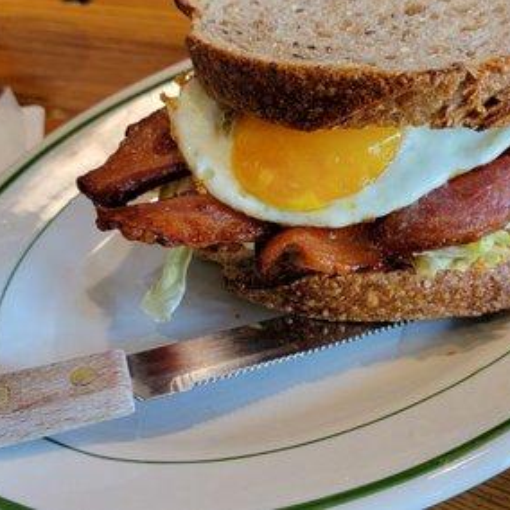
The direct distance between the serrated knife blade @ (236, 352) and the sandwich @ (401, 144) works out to 7.5 cm.
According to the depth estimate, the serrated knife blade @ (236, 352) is 36.6 cm from the camera.
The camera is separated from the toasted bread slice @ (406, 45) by 38.7 cm.
